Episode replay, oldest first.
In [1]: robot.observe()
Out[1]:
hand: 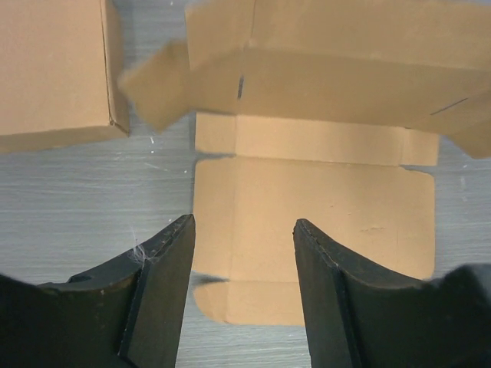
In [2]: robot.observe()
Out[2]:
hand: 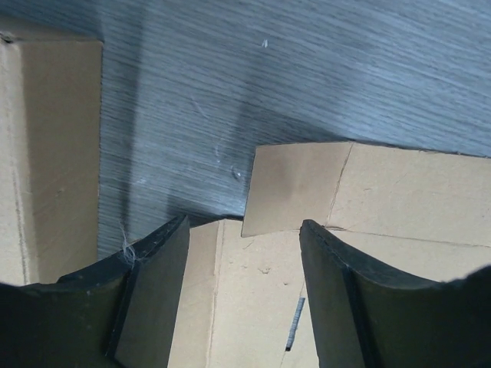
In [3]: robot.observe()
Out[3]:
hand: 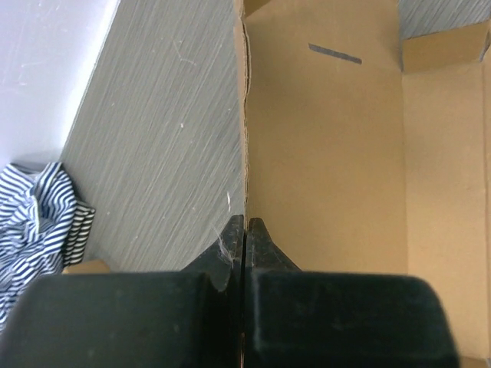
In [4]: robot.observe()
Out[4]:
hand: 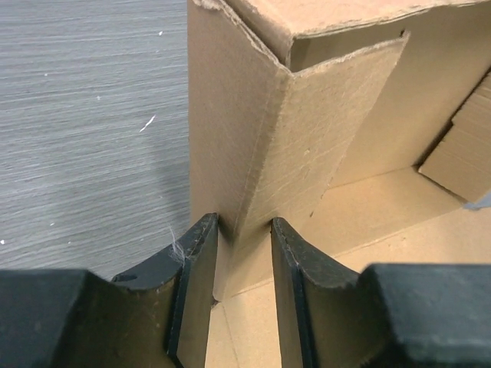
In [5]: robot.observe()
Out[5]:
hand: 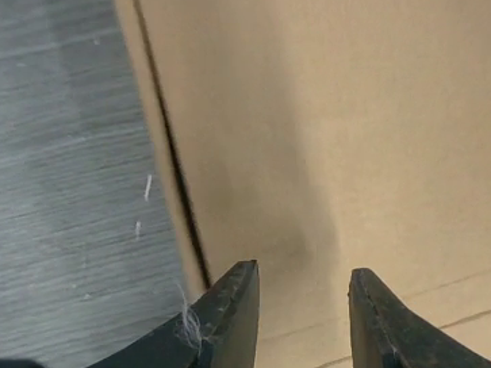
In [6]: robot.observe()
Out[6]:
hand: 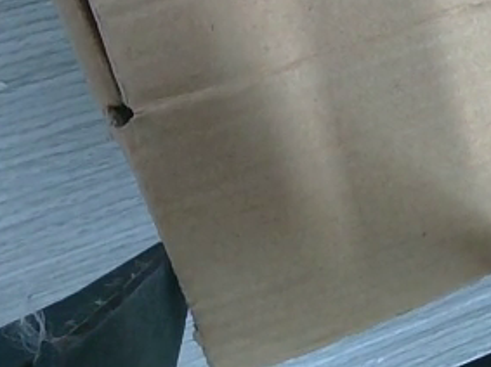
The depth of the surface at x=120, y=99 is one hundred twenty-four millimetres.
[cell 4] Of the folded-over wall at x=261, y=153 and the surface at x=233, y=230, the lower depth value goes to the folded-over wall at x=261, y=153.
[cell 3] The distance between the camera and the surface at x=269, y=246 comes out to one hundred three millimetres.
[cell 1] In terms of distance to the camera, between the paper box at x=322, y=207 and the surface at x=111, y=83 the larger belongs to the paper box at x=322, y=207.
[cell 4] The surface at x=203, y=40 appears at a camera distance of one hundred six millimetres.
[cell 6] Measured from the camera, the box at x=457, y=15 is one hundred twenty-eight millimetres away.
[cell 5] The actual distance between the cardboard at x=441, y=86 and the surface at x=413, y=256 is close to sixty-one millimetres.
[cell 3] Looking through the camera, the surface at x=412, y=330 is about thirty-one millimetres away.
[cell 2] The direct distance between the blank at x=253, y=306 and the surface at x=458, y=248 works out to one hundred forty-seven millimetres.
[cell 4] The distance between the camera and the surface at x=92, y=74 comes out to three hundred nine millimetres.
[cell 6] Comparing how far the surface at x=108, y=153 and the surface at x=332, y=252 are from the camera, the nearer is the surface at x=332, y=252.
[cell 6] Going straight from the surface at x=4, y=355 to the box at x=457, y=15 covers ninety-seven millimetres.
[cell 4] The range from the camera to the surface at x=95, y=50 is three hundred twenty millimetres.
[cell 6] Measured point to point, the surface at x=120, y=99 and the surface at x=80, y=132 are ninety millimetres apart.
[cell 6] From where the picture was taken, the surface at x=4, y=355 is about ninety millimetres away.
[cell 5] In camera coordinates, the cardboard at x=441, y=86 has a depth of one hundred eighty millimetres.
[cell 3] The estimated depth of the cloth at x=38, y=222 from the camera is four hundred fifty-nine millimetres.
